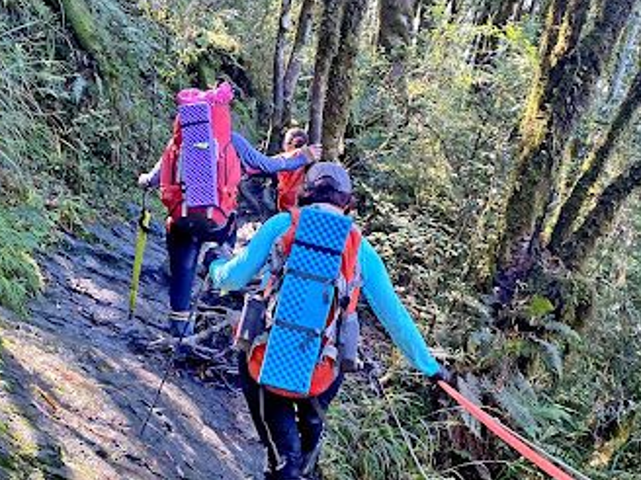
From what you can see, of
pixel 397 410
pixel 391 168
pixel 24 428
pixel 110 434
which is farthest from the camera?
pixel 391 168

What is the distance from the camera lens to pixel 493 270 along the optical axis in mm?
7916

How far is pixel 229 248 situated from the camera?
7.20 meters

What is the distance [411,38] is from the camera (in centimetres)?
1420

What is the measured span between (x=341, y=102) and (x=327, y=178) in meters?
4.17

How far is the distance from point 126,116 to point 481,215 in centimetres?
571

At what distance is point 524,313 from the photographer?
25.0 ft

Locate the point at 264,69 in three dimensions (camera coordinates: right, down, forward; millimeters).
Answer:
(-1362, -4084, 17716)

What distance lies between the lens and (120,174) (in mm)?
10711

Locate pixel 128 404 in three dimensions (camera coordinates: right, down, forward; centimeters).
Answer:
(-140, 120, 521)

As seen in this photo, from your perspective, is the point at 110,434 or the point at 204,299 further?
the point at 204,299

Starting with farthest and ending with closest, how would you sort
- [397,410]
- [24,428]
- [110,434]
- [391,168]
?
[391,168] > [397,410] > [110,434] > [24,428]

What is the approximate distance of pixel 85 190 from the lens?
9487mm

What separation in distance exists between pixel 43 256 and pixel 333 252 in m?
4.26

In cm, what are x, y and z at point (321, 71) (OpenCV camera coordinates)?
(-1, -190, 838)

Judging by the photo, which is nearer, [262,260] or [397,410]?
[262,260]

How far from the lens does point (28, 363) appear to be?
4750 mm

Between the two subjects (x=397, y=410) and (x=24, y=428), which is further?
(x=397, y=410)

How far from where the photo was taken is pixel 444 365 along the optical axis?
747 cm

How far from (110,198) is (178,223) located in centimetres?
387

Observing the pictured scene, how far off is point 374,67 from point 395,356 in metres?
6.76

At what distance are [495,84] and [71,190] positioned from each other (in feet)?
19.1

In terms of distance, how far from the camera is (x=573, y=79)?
26.2ft
